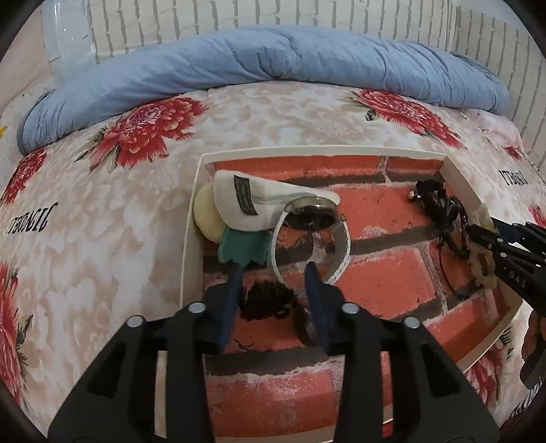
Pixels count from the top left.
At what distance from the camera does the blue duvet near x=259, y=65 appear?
0.393m.

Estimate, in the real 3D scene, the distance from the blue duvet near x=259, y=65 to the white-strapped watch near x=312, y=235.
0.429m.

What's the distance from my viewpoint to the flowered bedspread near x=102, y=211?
0.194m.

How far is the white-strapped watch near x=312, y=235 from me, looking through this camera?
0.177m.

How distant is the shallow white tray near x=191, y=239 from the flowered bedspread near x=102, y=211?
0.157m.

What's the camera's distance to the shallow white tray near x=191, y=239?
0.145m.

